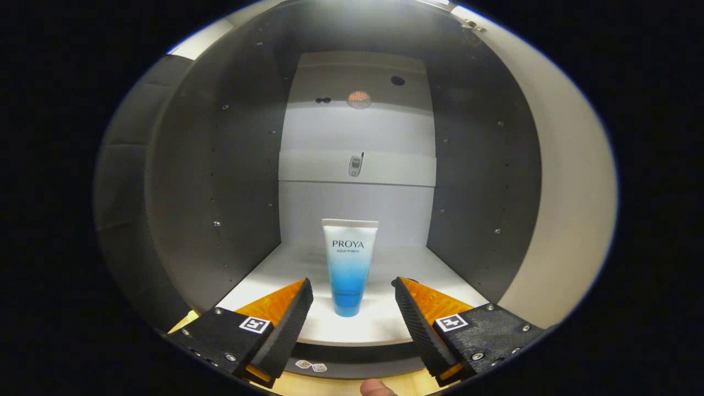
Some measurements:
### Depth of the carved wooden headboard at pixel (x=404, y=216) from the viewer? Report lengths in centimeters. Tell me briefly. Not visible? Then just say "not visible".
not visible

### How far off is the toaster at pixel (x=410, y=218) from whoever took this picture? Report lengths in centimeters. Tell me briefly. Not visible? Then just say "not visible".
not visible

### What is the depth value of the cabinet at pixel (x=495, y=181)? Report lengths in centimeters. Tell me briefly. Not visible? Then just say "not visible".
Around 18.4 cm.

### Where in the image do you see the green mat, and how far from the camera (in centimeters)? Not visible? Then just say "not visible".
not visible

